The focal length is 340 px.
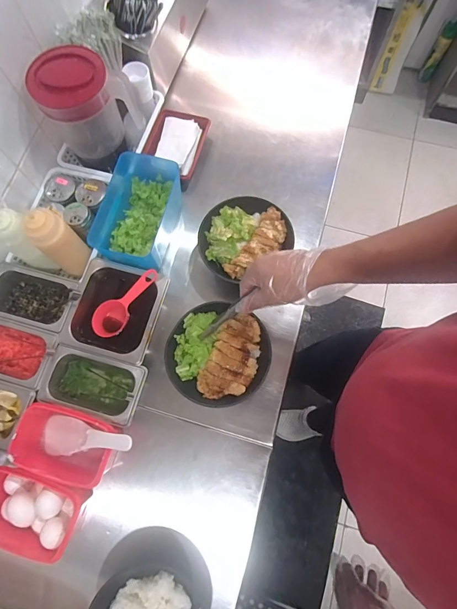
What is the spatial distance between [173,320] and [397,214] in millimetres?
1346

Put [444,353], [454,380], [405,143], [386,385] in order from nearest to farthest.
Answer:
[454,380] < [444,353] < [386,385] < [405,143]

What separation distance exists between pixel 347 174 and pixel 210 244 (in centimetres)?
126.2

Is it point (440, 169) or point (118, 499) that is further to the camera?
point (440, 169)

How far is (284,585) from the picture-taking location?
1.218 meters

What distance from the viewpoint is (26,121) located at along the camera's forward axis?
0.643m

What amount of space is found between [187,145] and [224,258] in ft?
0.959

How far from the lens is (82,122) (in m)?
0.621

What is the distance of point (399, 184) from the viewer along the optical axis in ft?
5.375

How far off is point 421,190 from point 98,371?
5.132 ft

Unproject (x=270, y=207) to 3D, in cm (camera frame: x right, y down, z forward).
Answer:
(8.3, -19.0, 66.8)

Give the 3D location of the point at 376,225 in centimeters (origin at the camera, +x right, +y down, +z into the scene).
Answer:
(68.2, -36.6, 157.5)

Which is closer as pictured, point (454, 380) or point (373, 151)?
point (454, 380)

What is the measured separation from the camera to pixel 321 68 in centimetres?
99.6

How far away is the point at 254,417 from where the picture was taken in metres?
0.640

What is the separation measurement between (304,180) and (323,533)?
48.52 inches

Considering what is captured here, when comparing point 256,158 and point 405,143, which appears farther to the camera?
point 405,143

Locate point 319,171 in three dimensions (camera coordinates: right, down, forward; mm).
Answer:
(207, -302, 777)

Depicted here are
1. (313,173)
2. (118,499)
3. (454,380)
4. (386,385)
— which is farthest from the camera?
(313,173)

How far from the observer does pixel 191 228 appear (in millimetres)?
759

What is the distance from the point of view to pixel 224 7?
95.0 centimetres

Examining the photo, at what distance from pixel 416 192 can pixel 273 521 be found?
1.506 meters

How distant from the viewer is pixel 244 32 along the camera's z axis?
1.010 metres
